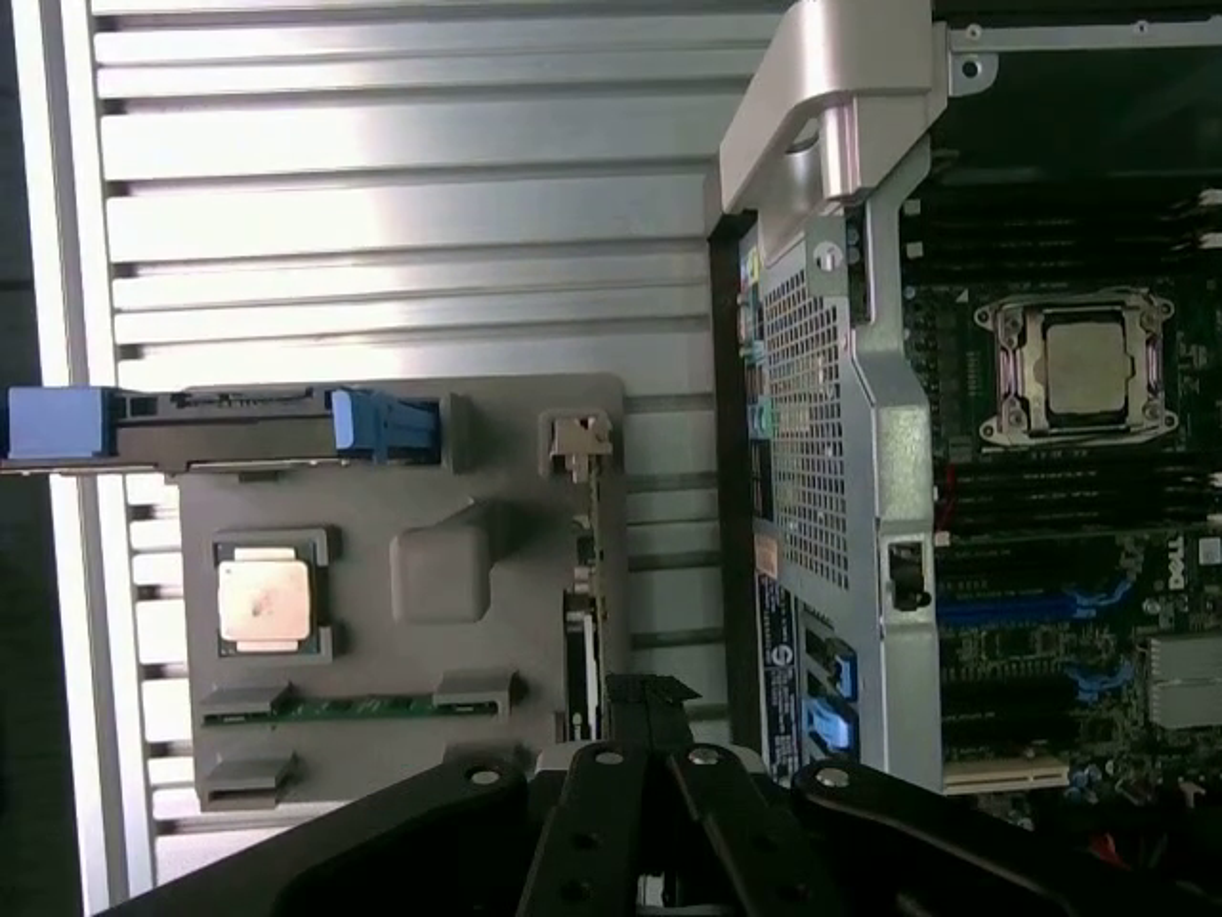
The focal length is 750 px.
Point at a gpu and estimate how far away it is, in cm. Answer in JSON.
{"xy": [585, 585], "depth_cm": 30.9}
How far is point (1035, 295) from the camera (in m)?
0.36
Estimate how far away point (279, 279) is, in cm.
37.2
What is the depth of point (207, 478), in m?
0.36
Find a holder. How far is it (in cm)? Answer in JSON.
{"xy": [443, 568], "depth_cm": 23.2}
